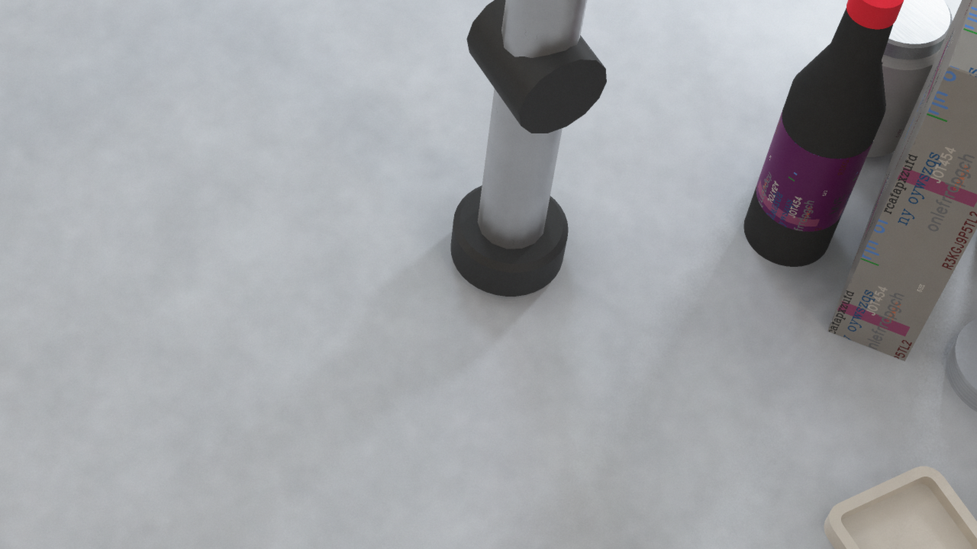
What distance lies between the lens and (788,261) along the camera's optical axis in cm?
109.0

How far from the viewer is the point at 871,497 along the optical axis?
0.98 meters

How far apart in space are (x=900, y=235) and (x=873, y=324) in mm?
91

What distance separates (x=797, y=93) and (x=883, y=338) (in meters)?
0.18

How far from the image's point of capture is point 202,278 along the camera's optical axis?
3.443 feet

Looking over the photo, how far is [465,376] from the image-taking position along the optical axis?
3.354 ft

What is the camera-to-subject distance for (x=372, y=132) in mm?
1134

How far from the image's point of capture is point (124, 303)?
3.389ft

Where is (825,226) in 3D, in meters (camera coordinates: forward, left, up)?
(1.063, -0.222, 0.031)

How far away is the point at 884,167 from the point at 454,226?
0.33 m

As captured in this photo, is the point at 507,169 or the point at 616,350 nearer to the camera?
the point at 507,169

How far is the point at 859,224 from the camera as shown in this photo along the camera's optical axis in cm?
112.1

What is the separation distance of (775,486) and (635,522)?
93 millimetres

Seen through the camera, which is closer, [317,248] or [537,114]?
[537,114]

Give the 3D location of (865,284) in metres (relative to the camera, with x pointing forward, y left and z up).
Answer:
(1.015, -0.238, -0.006)

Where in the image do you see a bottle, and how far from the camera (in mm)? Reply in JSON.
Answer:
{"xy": [822, 139], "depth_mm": 990}

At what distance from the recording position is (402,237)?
1.08 m

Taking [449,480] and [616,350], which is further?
[616,350]
